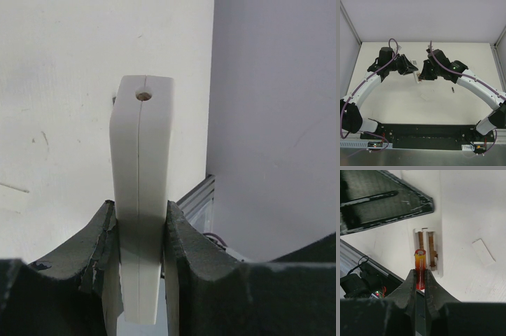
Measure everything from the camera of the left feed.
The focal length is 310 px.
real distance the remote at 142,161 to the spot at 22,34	28.4 cm
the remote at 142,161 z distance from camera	9.8 cm
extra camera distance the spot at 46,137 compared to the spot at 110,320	25.4 cm
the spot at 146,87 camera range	10.4 cm
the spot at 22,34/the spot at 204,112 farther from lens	The spot at 204,112
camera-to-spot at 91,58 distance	39.3 cm
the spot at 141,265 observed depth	13.3 cm
